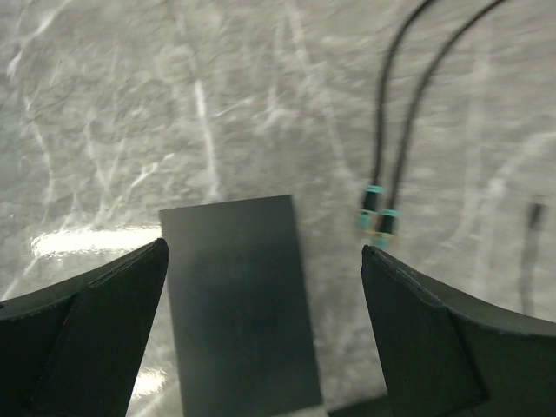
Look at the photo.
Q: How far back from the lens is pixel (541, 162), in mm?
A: 332mm.
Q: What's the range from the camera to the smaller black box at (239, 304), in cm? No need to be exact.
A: 24cm.
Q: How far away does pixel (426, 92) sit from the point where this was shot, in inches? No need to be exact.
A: 13in.
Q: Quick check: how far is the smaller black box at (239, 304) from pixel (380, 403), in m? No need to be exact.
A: 0.15m.
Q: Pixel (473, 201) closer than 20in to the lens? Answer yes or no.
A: Yes.
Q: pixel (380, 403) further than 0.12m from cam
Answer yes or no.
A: Yes.
